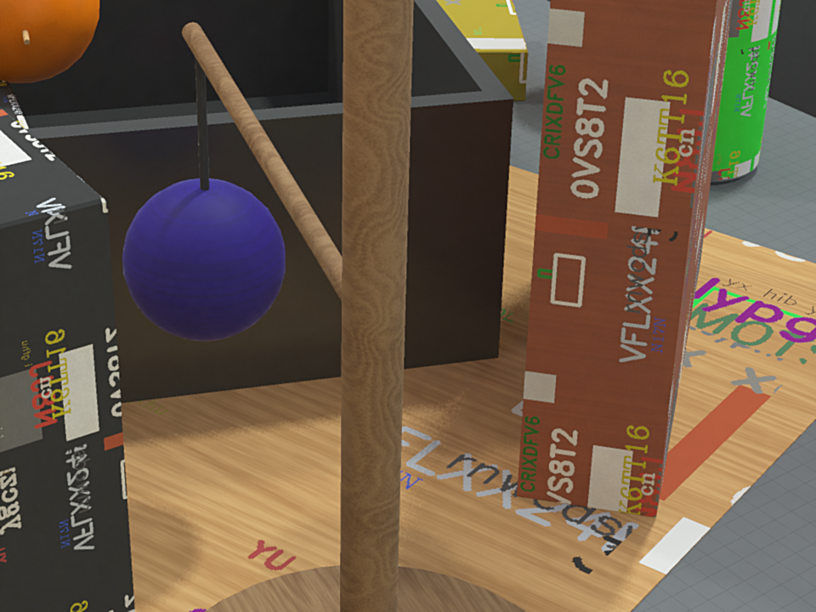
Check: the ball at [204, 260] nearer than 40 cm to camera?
no
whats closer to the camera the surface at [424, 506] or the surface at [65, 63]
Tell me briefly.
The surface at [424, 506] is nearer.
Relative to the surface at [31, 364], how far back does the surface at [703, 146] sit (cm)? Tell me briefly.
Close to 20.3 cm.
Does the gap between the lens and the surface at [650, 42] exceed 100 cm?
no
